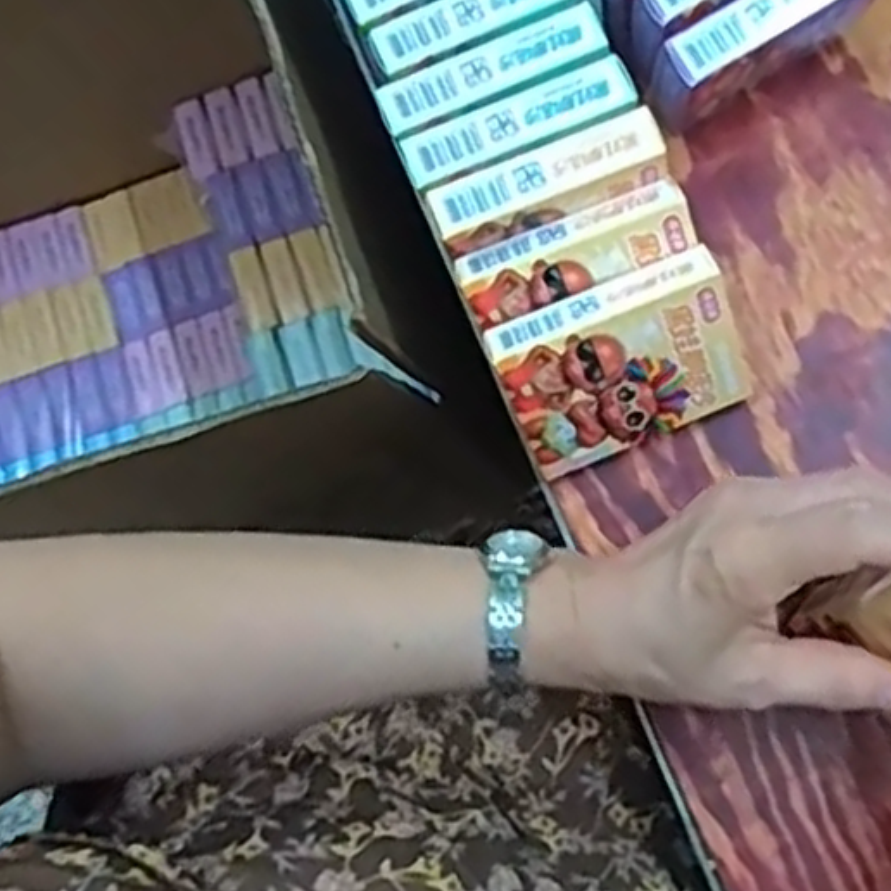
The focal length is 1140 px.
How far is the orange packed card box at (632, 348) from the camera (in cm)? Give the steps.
Edge pixels: (509, 409), (735, 316)
Actual size ≈ 9.6 cm
Apparent size = sqrt((735 - 509)^2 + (409 - 316)^2) = 244 px
Depth = focal length * actual size / apparent size = 1140 * 9.6 / 244 = 44.9 cm
